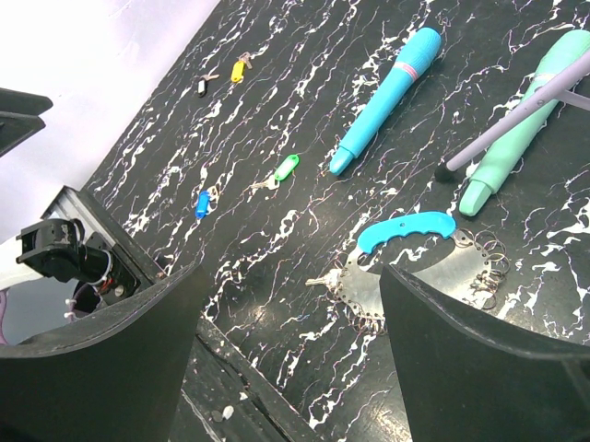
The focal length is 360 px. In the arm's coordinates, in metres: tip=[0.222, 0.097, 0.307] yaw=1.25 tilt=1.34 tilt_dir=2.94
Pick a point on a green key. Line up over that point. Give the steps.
Green key: pixel (289, 163)
Going straight down, the gripper lands at: (415, 350)
Gap right in the picture: about -0.148 m
Gap up in the picture: about 0.282 m
Picture right, in the arm's axes = (cos(yaw), sin(yaw)) = (cos(1.25), sin(1.25)) = (0.315, 0.949)
Picture up, in the arm's axes = (-sin(yaw), cos(yaw)) = (-0.949, 0.315)
Move = gap right * picture right + gap up * picture up = -0.148 * (0.315, 0.949) + 0.282 * (-0.949, 0.315) = (-0.314, -0.052) m
Target = tip + move = (0.222, 0.097) + (-0.314, -0.052) = (-0.092, 0.045) m
Distance to move = sqrt((-0.314)^2 + (-0.052)^2) = 0.318 m
Lined up before moving (within 0.02 m)? 0.318 >= 0.02, so no
